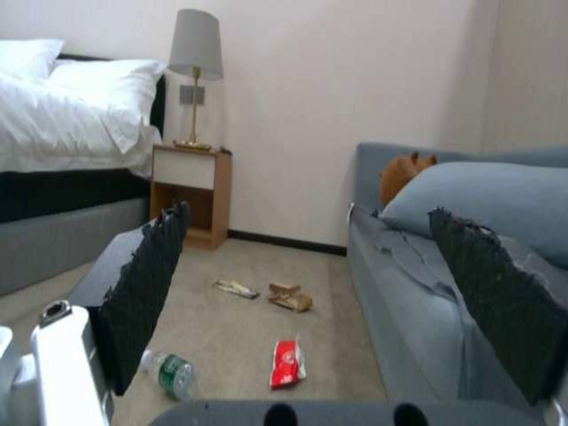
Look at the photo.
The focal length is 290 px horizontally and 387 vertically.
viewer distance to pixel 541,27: 1.40 meters.
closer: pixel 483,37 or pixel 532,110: Pixel 532,110.
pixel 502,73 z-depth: 1.66 meters.
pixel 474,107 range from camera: 1.80 meters.
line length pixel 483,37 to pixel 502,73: 0.24 meters.
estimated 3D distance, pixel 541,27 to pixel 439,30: 0.52 meters.
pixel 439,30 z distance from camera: 1.79 meters.
